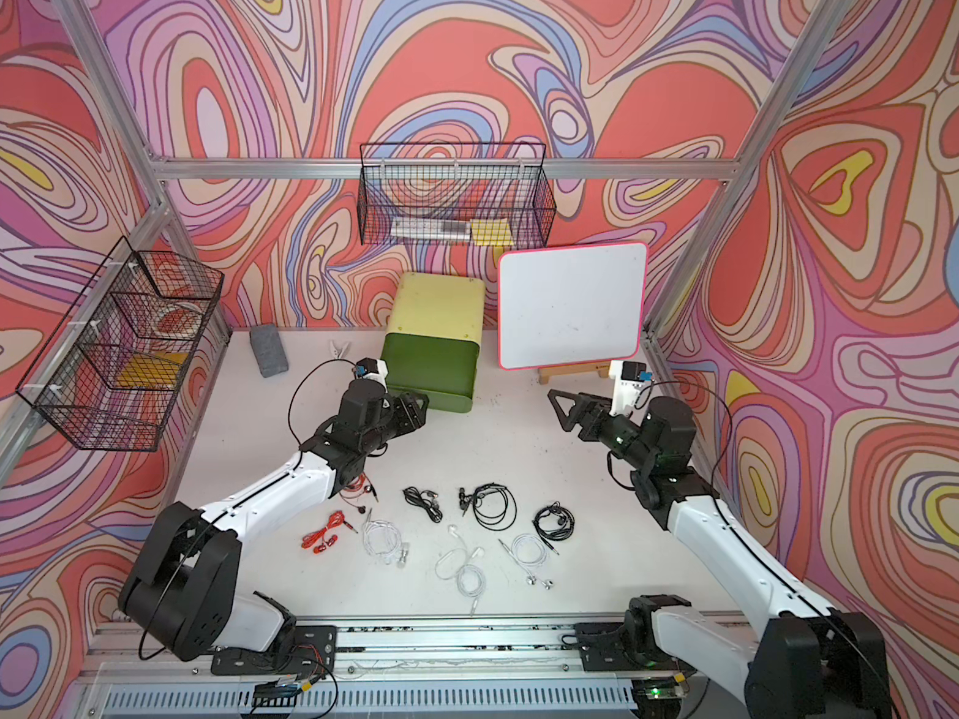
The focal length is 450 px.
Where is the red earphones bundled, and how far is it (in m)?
(337, 518), 0.884 m
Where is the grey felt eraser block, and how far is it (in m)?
(266, 340), 1.166 m
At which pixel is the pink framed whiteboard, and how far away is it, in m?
(566, 305), 1.027 m
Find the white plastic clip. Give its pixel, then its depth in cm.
(337, 354), 114.4 cm
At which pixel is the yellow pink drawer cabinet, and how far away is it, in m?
(428, 304), 0.973 m
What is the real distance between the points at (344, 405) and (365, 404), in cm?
3.2
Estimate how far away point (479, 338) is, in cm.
90.7
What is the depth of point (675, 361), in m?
1.188
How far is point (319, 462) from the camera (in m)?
0.601
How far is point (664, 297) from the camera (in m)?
1.166
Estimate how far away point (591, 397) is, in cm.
81.7
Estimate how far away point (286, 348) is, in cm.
118.3
